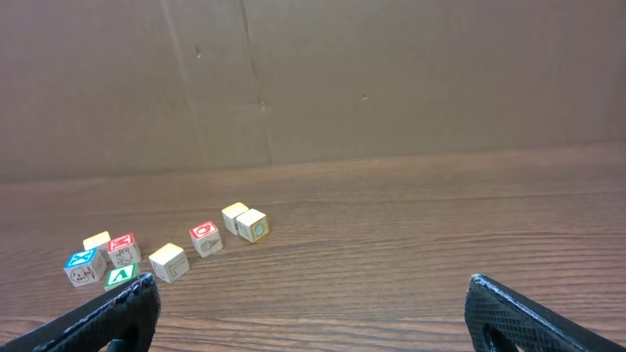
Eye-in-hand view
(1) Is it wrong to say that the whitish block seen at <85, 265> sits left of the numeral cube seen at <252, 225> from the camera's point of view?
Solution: no
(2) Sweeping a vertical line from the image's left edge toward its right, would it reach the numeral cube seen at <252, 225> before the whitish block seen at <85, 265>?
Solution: no
